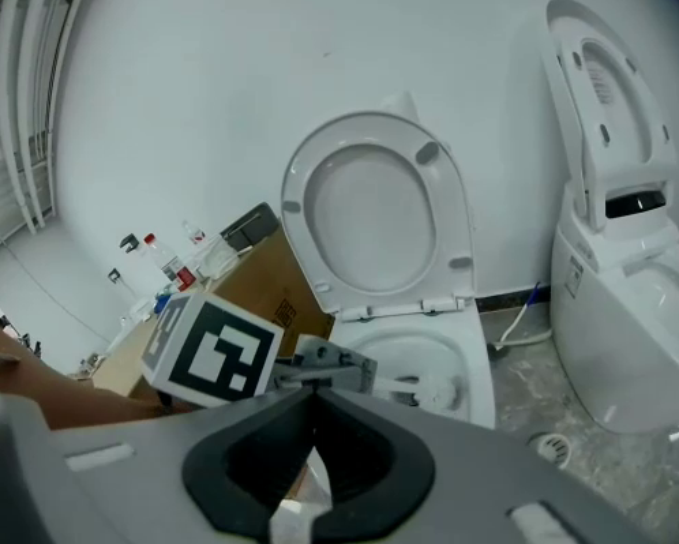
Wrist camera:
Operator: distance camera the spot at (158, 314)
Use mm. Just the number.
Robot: 561
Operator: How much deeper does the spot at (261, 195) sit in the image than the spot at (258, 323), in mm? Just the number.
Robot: 598
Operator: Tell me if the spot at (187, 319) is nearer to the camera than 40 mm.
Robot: No.
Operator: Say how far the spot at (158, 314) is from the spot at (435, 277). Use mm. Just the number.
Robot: 857
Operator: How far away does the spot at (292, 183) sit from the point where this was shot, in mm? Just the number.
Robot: 379
